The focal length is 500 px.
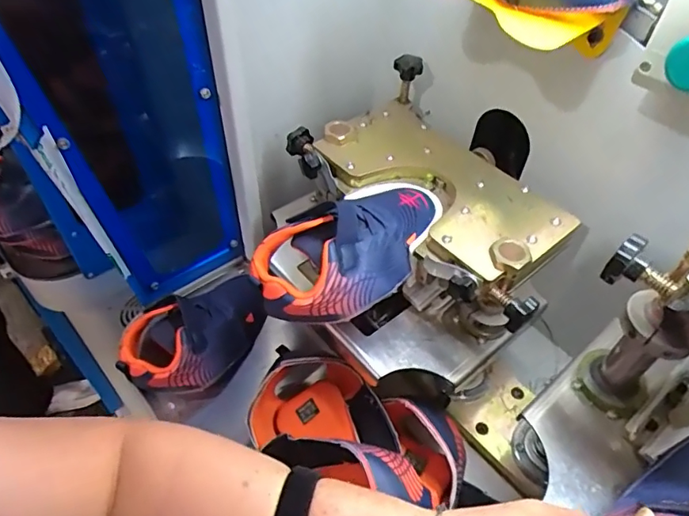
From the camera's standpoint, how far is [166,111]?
705mm

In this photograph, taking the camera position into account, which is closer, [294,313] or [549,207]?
[294,313]

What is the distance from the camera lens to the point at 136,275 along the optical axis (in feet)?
2.168

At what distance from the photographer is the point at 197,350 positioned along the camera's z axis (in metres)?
0.610

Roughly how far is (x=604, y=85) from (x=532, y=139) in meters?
0.101

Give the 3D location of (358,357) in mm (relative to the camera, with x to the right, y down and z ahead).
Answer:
(14, 100, 503)

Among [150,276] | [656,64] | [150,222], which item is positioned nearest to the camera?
[656,64]

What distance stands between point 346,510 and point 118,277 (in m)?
0.615

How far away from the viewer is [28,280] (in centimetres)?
75.2

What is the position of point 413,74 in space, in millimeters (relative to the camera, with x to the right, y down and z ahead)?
(83, -221, 597)

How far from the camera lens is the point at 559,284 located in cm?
62.7

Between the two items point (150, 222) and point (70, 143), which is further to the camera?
point (150, 222)

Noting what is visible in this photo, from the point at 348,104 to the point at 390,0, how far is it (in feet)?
0.531

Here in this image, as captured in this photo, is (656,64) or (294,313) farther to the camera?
(294,313)

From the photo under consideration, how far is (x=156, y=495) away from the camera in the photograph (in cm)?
30.5

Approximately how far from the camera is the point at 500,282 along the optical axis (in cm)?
46.7

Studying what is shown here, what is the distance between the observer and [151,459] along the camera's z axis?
0.314 m

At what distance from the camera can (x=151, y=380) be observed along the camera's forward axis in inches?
23.11

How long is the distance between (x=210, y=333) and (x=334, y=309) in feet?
0.794

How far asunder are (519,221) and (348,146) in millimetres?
211

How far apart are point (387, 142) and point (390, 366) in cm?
26.2

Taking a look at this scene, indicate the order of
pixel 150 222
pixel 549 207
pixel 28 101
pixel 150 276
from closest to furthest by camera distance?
pixel 28 101, pixel 549 207, pixel 150 276, pixel 150 222

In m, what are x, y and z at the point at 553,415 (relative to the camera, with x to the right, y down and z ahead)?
(0.178, 0.134, 0.427)
